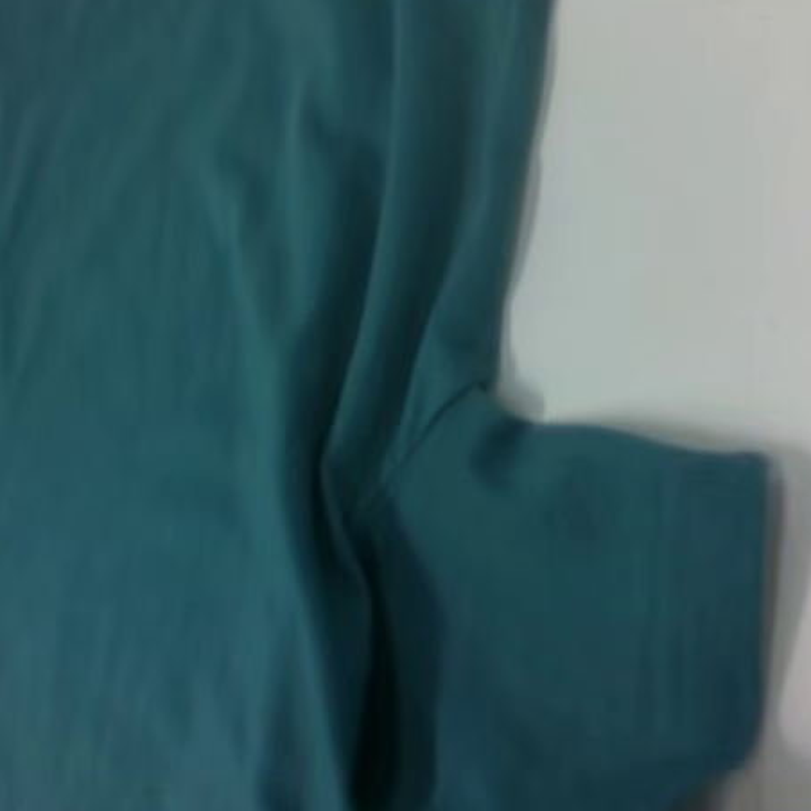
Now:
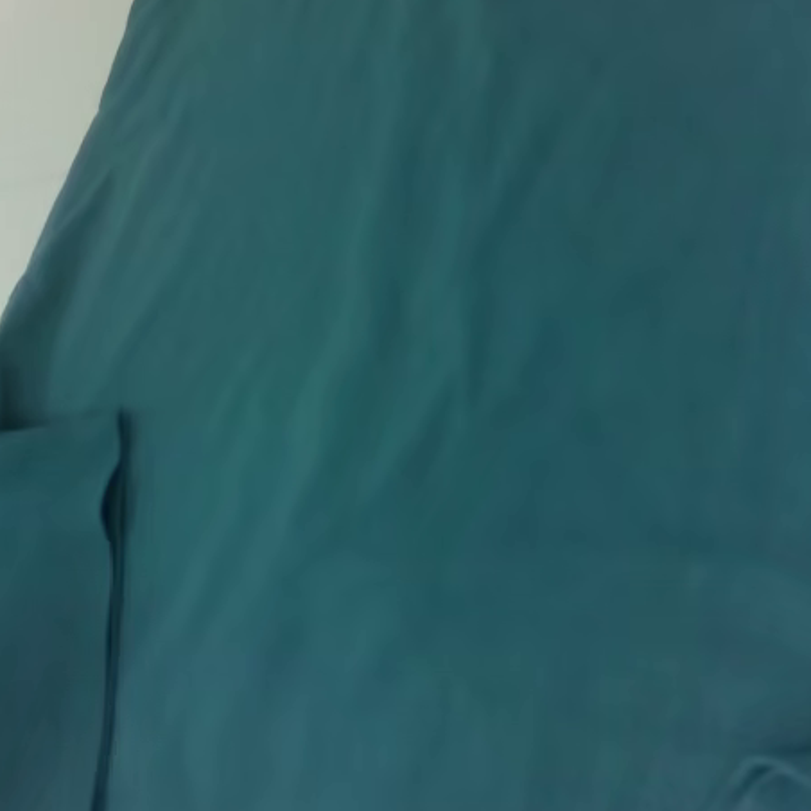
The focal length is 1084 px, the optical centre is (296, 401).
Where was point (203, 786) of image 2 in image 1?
out of view
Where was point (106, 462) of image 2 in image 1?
out of view
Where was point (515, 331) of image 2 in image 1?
[26, 306]
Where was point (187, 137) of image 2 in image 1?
out of view
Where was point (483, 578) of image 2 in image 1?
[16, 506]
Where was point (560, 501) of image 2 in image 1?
[58, 424]
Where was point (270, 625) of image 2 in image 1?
out of view
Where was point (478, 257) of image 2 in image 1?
[0, 259]
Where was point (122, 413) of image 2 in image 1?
out of view
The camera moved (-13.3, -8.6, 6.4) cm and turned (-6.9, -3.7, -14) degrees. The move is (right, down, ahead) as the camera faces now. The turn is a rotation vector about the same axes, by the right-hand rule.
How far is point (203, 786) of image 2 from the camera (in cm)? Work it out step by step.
Same point in image 1: out of view, so can't triangulate
Depth by eye ≈ 36.8 cm
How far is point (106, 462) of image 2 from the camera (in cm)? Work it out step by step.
Same point in image 1: out of view, so can't triangulate
Depth by eye ≈ 45.6 cm
